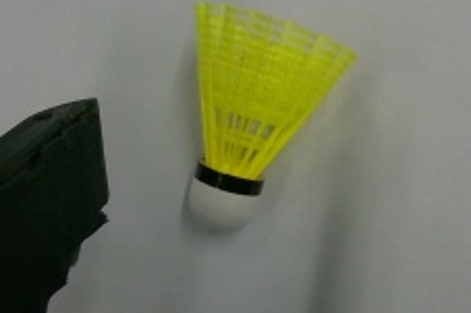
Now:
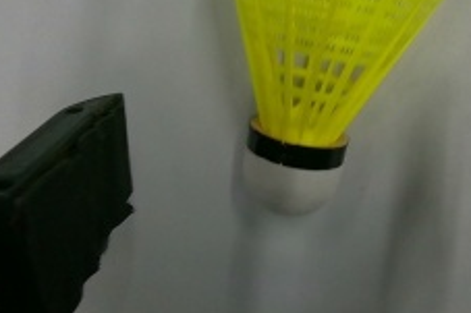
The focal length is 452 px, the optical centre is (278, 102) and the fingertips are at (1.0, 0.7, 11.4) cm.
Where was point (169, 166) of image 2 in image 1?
[135, 193]
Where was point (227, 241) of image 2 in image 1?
[173, 255]
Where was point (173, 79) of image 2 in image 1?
[148, 129]
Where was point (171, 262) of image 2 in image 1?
[127, 268]
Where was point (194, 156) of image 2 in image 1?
[155, 187]
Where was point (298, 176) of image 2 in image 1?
[229, 198]
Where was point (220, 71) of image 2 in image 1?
[184, 127]
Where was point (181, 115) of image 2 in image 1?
[150, 155]
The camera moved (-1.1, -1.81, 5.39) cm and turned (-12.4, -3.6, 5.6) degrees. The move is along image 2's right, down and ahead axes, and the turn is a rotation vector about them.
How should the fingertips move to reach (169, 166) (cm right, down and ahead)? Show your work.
Match in image 1: (135, 193)
Lens distortion: small
Without the rotation = (135, 193) rotated by (12.4, 3.6, -5.6) degrees = (173, 105)
Shift in y = 105 − 166 = -61 px
Pixels from centre = 105 − 102 = 3 px
Depth = (focal length × move down − pixels from centre × move ahead) ÷ shift = (452 × (-1.81) − 3 × 5.39) ÷ (-61) = (-818.12 − 16.17) ÷ (-61) = -834.29 ÷ (-61) = 13.7 cm
Right of the camera = (x − centre x) × depth ÷ focal length = (169 − 278) × 13.7 ÷ 452 = -3.3 cm
Down from the camera = (y − centre y) × depth ÷ focal length = (166 − 102) × 13.7 ÷ 452 = 1.9 cm
From the fingertips = (right, down, depth) − fingertips = (-3.3, 1.9, 13.7) − (1.0, 0.7, 11.4) = (-4.3, 1.2, 2.3) cm
Between the fingers? no
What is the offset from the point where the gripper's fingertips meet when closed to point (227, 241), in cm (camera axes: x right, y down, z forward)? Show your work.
Match in image 1: (173, 255)
Lens distortion: small
Without the rotation = (173, 255) rotated by (12.4, 3.6, -5.6) degrees = (217, 158)
Shift in y = 158 − 241 = -83 px
Pixels from centre = 158 − 102 = 56 px
Depth = (focal length × move down − pixels from centre × move ahead) ÷ shift = (452 × (-1.81) − 56 × 5.39) ÷ (-83) = (-818.12 − 301.84) ÷ (-83) = -1119.96 ÷ (-83) = 13.5 cm
Right of the camera = (x − centre x) × depth ÷ focal length = (227 − 278) × 13.5 ÷ 452 = -1.5 cm
Down from the camera = (y − centre y) × depth ÷ focal length = (241 − 102) × 13.5 ÷ 452 = 4.2 cm
From the fingertips = (right, down, depth) − fingertips = (-1.5, 4.2, 13.5) − (1.0, 0.7, 11.4) = (-2.5, 3.5, 2.1) cm
Between the fingers? no
